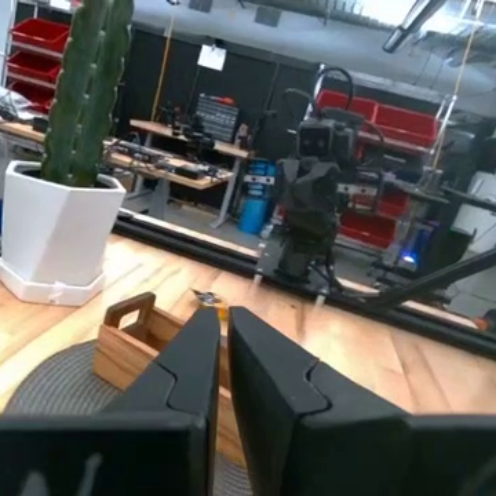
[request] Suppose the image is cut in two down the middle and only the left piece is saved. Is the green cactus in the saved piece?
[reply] yes
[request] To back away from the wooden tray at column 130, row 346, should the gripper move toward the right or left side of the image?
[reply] right
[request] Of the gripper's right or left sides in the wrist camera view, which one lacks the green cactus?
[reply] right
